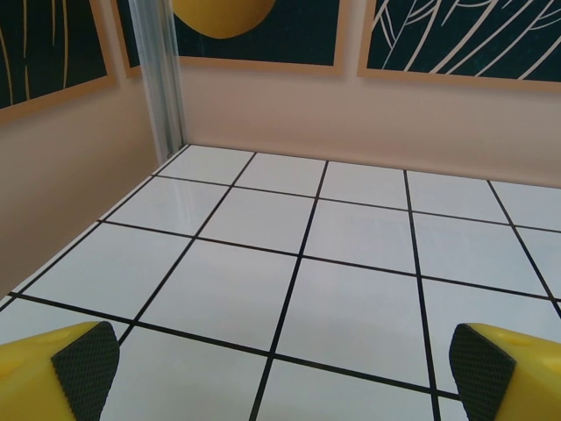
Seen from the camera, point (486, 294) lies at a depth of 27 cm.
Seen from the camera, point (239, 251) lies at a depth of 31 cm.
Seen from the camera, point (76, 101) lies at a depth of 35 cm.
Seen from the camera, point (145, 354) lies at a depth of 22 cm.
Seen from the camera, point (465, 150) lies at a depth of 45 cm.
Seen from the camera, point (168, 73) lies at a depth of 47 cm.
